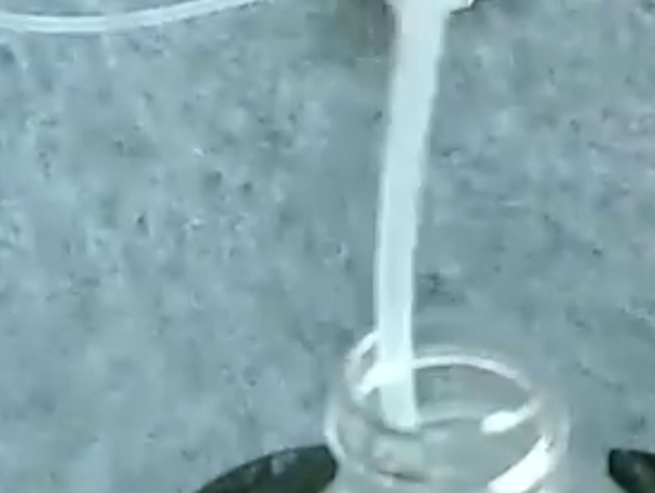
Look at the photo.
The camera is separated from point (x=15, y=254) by 228 mm.
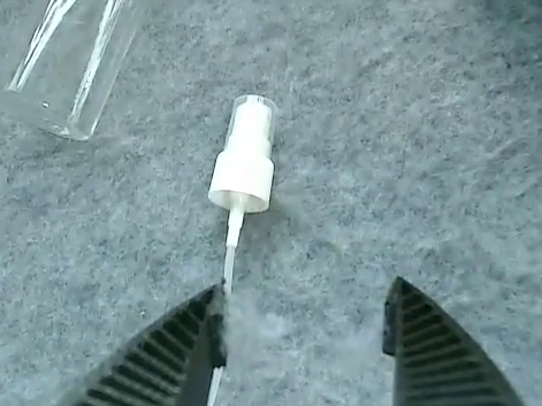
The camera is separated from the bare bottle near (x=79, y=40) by 247 mm.
